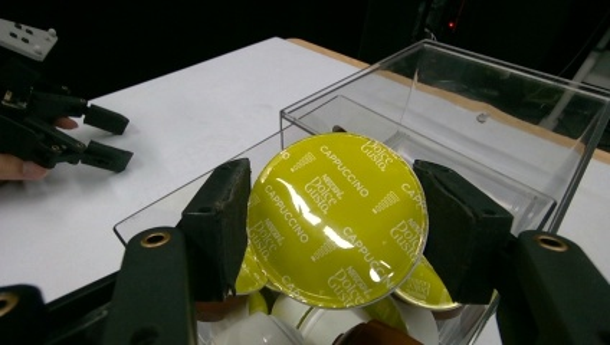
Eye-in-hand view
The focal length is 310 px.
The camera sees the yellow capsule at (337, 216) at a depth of 8.4 cm.
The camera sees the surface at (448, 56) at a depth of 28.4 cm.
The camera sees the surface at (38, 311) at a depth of 5.4 cm.
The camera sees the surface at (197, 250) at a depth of 7.0 cm.
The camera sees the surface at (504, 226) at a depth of 6.8 cm.
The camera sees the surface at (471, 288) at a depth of 7.4 cm.
